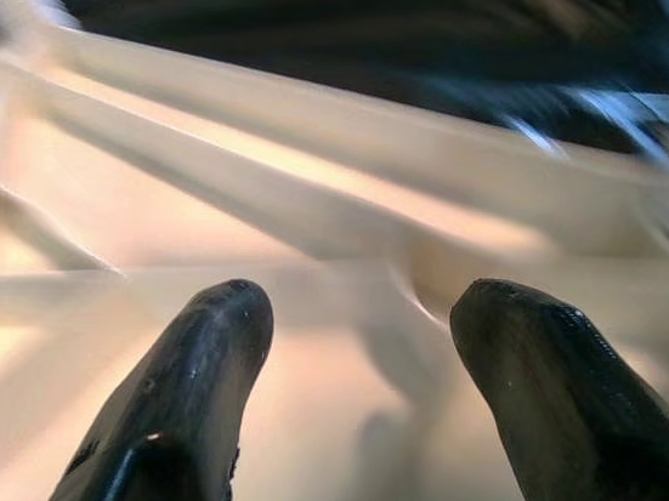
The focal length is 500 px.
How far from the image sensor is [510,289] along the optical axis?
87mm

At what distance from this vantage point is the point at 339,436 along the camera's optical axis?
0.119 m

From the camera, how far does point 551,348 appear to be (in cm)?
6.9

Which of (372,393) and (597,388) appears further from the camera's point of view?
(372,393)

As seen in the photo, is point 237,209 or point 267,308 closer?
point 267,308

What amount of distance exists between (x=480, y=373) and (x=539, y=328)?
22 millimetres

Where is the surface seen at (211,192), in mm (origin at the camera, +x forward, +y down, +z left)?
(195, -23, 49)

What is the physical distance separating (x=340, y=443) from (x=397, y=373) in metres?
0.023

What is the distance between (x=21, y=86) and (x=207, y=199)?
0.542ft

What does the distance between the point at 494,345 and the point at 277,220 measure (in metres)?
0.105

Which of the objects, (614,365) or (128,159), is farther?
(128,159)

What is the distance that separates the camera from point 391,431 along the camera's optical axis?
0.386ft

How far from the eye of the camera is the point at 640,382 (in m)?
0.063

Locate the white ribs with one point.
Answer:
(295,170)

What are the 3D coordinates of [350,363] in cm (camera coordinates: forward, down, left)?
(13.0, 3.0, -0.4)

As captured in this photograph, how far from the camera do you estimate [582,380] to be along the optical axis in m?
0.063

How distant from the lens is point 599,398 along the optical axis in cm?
6.1

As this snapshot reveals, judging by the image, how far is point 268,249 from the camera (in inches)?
6.58
